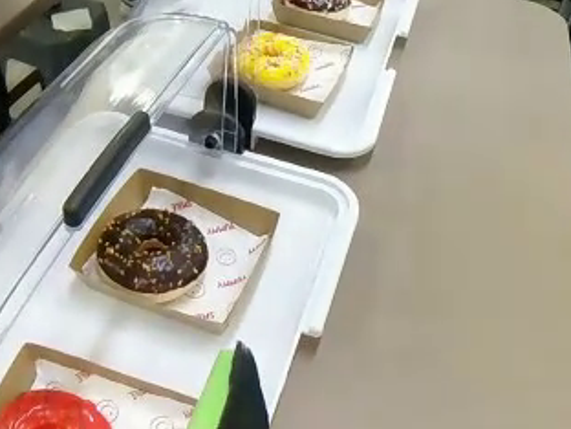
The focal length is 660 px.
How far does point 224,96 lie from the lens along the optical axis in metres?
0.607

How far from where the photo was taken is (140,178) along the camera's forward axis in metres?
0.601

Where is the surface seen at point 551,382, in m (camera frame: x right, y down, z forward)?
(0.225, 0.149, 0.529)

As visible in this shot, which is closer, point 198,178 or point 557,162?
point 198,178

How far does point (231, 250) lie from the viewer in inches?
23.06

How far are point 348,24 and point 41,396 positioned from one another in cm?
60.5

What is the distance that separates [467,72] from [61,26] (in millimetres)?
1226

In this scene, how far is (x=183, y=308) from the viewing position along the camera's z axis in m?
0.541

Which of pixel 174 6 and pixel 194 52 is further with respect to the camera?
pixel 174 6

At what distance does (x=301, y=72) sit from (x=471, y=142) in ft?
0.700

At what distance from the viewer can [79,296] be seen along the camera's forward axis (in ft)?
1.765

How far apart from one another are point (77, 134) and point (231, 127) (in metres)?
0.215

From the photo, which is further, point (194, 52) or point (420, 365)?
point (420, 365)

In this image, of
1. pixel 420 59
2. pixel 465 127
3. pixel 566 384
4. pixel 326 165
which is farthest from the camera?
pixel 420 59

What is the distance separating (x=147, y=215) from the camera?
1.863 feet

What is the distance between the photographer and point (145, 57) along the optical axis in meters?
0.483

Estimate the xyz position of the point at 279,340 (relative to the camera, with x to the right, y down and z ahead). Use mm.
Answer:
(-7, 101, 529)

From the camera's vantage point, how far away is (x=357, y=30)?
2.757ft

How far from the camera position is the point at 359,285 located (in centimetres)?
58.7

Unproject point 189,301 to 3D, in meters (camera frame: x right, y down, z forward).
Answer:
(-0.080, 0.072, 0.546)

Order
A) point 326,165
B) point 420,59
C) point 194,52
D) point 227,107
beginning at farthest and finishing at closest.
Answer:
point 420,59
point 326,165
point 227,107
point 194,52
